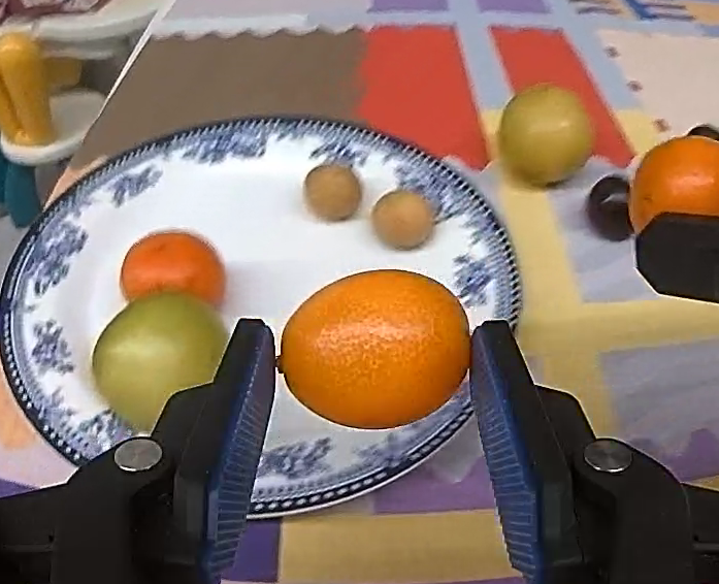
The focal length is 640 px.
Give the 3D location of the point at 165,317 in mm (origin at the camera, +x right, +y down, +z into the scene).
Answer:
(-61, 9, 194)

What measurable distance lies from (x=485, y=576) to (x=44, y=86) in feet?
3.942

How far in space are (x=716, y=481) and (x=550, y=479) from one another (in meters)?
0.166

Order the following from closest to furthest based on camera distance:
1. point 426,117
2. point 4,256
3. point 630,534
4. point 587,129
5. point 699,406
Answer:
point 630,534 → point 699,406 → point 587,129 → point 426,117 → point 4,256

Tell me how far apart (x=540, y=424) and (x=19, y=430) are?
7.92 inches

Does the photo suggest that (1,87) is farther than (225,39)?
Yes

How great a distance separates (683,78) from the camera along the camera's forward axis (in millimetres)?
388

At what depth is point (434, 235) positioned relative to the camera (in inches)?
10.91

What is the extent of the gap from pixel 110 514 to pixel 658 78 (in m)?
0.433

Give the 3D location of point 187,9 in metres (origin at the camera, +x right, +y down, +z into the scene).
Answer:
(-0.146, -0.230, 0.476)

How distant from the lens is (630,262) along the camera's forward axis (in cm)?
27.3

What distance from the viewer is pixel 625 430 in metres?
0.217

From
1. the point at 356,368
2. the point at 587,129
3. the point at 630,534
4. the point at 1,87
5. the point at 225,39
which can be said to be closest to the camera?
the point at 630,534

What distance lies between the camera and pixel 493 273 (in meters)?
0.255

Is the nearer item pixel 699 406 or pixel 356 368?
pixel 356 368

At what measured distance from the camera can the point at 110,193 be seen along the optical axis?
0.292m

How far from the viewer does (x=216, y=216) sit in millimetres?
292

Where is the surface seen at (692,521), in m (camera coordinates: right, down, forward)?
(0.043, 0.032, 0.072)

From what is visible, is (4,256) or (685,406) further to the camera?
(4,256)

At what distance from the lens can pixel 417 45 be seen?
42.0cm

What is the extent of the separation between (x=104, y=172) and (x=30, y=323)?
0.322 ft

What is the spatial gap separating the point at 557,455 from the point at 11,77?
4.023 ft

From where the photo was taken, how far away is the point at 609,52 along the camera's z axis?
1.362 ft
